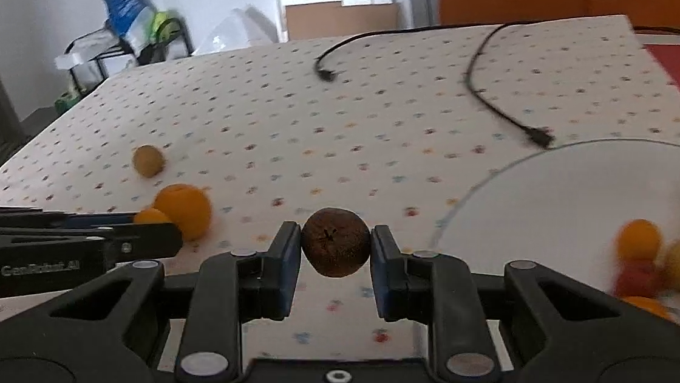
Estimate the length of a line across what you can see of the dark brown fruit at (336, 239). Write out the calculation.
Actual size ≈ 2.0 cm
Edges: (336, 208), (336, 278)
Size in pixels = 278 − 208 = 70 px
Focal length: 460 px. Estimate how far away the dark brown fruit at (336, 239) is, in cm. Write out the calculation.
Distance = focal length × actual size / size in pixels = 460 × 2.0 / 70 = 13.1 cm
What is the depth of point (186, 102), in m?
0.459
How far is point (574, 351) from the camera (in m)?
0.054
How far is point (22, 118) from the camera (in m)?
2.398
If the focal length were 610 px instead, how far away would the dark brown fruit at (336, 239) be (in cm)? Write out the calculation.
Distance = focal length × actual size / size in pixels = 610 × 2.0 / 70 = 17.4 cm
